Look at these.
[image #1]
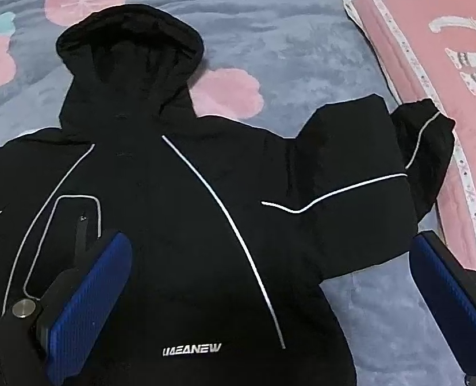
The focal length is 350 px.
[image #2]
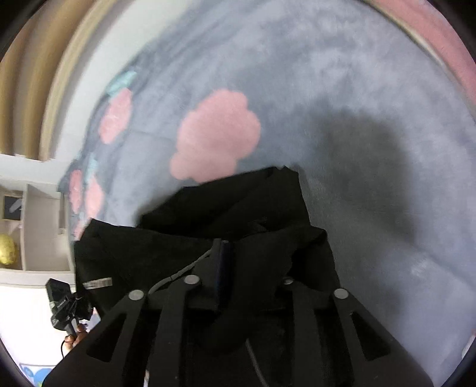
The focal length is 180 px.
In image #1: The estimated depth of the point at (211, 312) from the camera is 42.7 cm.
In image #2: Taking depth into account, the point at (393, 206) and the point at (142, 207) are 37.5 cm apart.
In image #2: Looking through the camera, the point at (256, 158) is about 19.8 cm away.
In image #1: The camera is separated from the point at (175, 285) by 43.1 cm.
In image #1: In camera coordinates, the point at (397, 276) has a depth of 50.4 cm.
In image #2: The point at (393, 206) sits 12.1 cm from the camera.
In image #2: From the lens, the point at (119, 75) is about 42.8 cm away.
